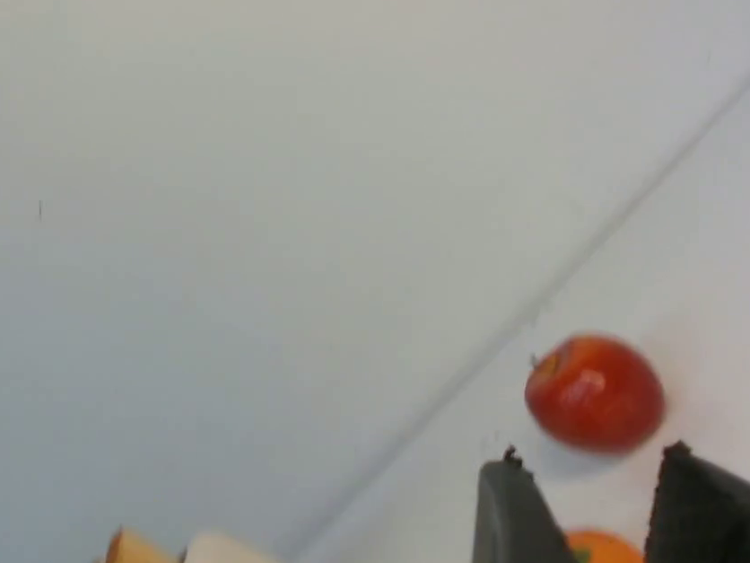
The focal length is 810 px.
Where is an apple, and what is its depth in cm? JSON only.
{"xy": [595, 391], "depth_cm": 48.8}
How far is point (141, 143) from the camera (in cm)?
75.2
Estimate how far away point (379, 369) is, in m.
0.828
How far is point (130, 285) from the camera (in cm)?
80.9
